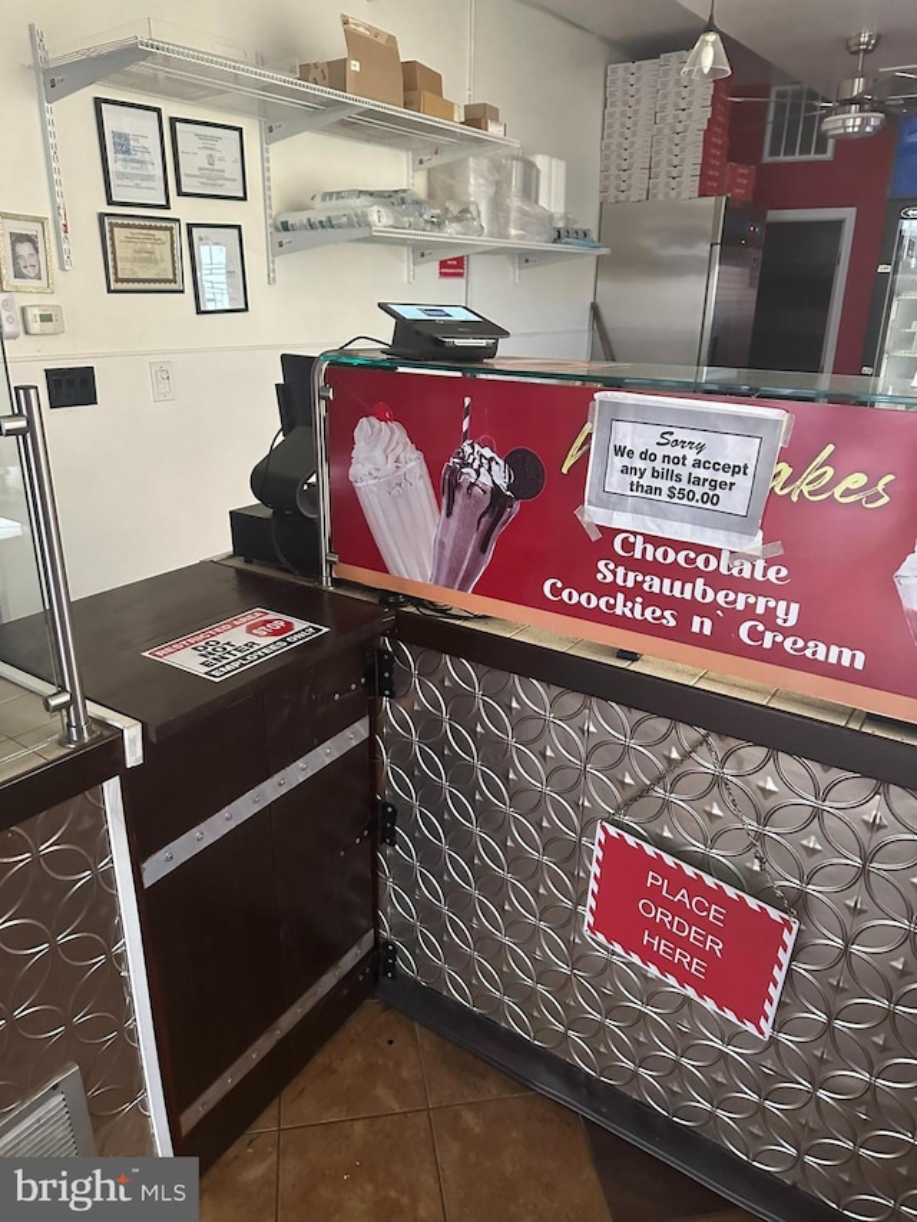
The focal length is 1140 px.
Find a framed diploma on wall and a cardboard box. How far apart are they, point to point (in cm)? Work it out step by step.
Framed diploma on wall: pixel (132, 154), depth ~ 336.9 cm
Cardboard box: pixel (361, 65), depth ~ 364.7 cm
Offset in the image plane ~ 76.2 cm
Depth offset = 364.7 - 336.9 = 27.8 cm
Total distance = sqrt(offset in the image plane**2 + depth offset**2) = sqrt(76.2**2 + 27.8**2) = 81.1 cm
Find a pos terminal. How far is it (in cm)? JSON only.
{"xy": [442, 333], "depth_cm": 227.5}
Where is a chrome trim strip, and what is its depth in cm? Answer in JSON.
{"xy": [136, 966], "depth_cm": 197.5}
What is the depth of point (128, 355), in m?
3.467
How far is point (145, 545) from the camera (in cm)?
368.0
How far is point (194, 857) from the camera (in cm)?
207.4
